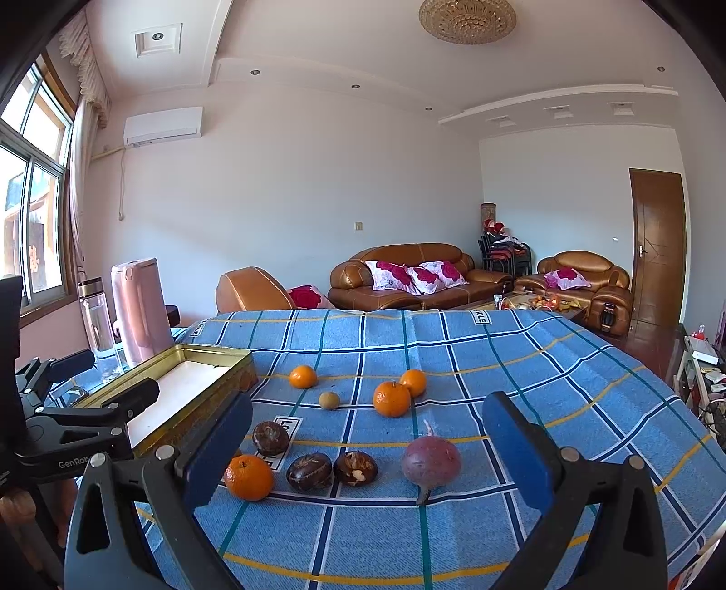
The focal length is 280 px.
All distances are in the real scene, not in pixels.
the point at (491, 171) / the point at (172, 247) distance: 4.7 m
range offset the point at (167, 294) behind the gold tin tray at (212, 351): 1.6 m
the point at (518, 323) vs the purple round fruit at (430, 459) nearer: the purple round fruit at (430, 459)
